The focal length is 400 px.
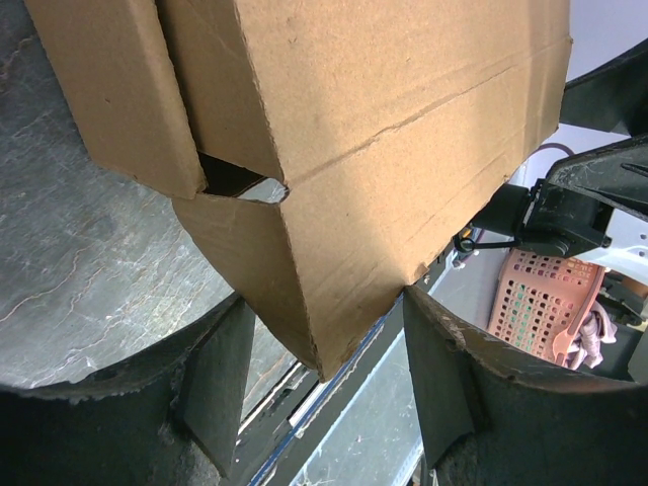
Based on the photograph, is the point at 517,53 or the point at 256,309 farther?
the point at 517,53

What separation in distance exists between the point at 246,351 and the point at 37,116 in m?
0.100

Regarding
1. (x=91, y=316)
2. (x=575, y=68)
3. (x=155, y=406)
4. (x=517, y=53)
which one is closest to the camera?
(x=155, y=406)

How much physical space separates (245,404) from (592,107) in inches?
12.25

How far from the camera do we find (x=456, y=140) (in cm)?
15.0

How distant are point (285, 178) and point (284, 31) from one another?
0.029m

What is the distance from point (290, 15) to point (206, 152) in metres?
0.038

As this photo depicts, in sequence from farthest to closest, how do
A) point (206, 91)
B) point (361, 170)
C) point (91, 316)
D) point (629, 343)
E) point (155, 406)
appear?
point (629, 343)
point (91, 316)
point (361, 170)
point (206, 91)
point (155, 406)

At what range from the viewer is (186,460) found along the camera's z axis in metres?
0.078

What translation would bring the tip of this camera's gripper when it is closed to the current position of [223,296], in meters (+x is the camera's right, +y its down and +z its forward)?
(-0.055, 0.010, 0.064)

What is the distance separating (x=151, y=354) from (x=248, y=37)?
0.223 ft

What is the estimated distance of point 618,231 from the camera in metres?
0.404

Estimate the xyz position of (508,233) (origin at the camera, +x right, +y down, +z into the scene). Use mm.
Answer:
(213, -11, 470)

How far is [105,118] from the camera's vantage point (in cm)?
11.4

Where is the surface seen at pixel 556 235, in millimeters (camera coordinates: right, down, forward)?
(241, -7, 419)

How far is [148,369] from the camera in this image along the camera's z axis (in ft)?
0.250

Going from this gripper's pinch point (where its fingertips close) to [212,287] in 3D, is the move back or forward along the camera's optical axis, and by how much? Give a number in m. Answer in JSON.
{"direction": "forward", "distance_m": 0.055}

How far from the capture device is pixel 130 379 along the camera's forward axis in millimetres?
70

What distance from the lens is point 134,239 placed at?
0.531ft

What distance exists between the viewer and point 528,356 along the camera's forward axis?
0.269ft

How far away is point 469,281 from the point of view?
657 mm

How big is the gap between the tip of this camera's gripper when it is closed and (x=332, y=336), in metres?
0.038

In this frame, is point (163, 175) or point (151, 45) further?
point (163, 175)

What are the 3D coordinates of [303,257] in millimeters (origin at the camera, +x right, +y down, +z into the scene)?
(-6, 4, 95)

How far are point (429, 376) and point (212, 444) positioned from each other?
5.8cm

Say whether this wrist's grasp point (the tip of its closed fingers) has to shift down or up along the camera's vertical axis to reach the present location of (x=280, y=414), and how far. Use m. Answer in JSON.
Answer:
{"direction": "down", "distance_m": 0.112}

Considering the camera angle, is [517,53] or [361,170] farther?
[517,53]
